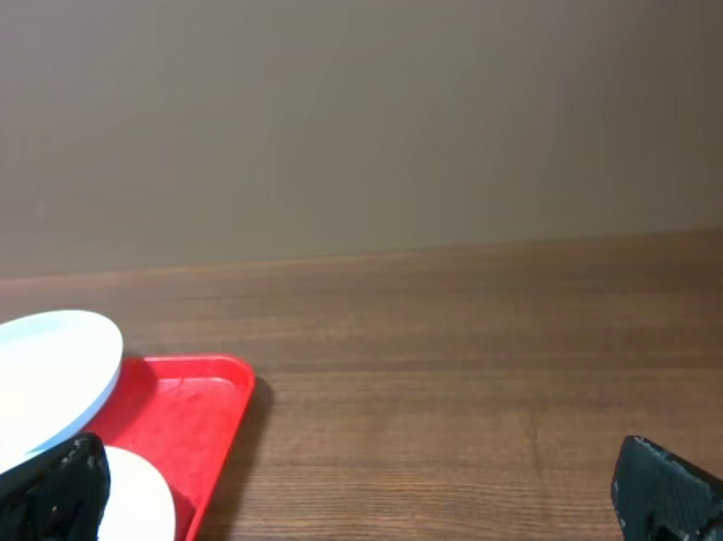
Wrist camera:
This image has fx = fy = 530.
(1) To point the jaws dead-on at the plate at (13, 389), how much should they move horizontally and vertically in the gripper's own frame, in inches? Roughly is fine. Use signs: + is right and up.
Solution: (-11, -8)
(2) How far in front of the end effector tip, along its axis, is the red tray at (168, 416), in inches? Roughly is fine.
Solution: 9
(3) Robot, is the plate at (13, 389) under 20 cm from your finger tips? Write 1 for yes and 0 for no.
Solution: 0
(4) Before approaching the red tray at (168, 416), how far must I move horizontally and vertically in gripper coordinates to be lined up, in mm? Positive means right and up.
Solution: (-145, -193)
